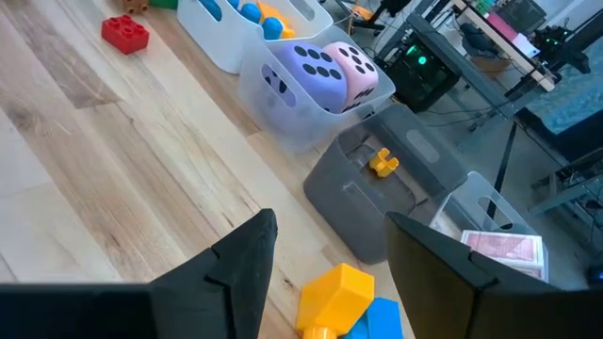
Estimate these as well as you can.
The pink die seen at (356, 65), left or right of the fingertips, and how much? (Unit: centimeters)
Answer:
6.2 centimeters right to line up with the pink die seen at (356, 65).
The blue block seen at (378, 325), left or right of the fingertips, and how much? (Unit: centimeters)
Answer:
5.5 centimeters right to line up with the blue block seen at (378, 325).
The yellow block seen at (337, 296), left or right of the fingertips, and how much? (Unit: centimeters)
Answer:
1.6 centimeters right to line up with the yellow block seen at (337, 296).
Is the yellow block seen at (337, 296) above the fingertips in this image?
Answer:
No.
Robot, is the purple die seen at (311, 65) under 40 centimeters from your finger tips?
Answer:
Yes
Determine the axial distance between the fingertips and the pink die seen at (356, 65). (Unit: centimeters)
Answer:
About 33.7 centimeters.
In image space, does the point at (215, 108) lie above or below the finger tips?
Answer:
The point at (215, 108) appears above the finger tips in the picture.
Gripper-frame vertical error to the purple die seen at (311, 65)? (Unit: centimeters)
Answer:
For the arm to point straight at the purple die seen at (311, 65), its up/down shift in the gripper frame is 4.6 centimeters up.
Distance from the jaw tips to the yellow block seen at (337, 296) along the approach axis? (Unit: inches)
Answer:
Approx. 3.3 inches.
